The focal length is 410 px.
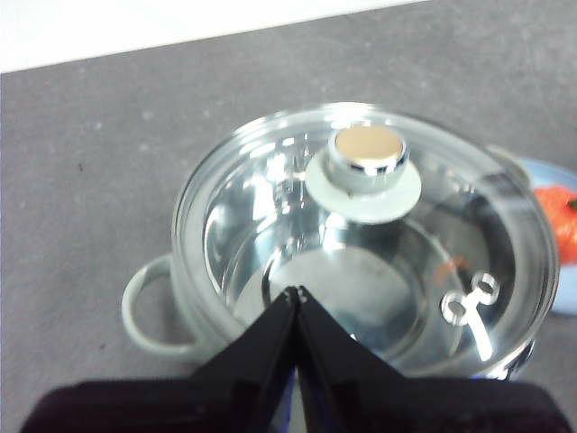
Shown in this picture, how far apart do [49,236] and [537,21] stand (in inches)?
35.19

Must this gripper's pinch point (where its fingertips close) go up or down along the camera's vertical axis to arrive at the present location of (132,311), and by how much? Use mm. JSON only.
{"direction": "down", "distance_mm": 26}

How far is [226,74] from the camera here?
64.9cm

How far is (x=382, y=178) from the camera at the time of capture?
221 mm

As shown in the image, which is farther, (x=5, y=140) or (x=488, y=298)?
(x=5, y=140)

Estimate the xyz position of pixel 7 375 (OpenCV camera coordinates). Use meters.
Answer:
(-0.235, 0.130, 0.334)

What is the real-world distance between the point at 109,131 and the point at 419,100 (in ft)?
1.432

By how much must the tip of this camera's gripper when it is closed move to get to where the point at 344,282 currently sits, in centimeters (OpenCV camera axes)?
(4.4, 3.0, 25.1)

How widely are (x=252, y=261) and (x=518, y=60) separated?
23.41 inches

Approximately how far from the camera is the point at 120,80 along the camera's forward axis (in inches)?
25.08

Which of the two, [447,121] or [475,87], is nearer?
[447,121]

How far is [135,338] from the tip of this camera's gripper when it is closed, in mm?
141

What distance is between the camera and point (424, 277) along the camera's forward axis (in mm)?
356

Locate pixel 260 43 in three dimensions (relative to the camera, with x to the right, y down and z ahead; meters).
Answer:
(-0.062, -0.303, 0.719)

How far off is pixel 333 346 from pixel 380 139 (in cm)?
16.5

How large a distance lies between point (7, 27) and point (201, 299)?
629 mm

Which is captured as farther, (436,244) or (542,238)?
(436,244)

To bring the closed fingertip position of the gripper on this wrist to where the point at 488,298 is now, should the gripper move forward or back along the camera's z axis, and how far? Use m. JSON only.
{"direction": "forward", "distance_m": 0.091}

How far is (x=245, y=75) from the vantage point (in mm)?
646

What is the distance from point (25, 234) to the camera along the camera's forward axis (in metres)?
0.431

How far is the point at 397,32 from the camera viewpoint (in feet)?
2.448

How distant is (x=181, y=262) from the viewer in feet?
0.806

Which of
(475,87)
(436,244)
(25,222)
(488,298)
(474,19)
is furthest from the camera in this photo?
(474,19)

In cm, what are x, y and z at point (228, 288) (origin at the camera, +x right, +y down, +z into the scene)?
(-4.9, 5.2, 30.0)

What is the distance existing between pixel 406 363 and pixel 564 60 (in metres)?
0.636

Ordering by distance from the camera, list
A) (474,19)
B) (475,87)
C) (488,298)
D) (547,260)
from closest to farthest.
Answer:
(488,298)
(547,260)
(475,87)
(474,19)

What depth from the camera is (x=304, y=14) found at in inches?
30.77
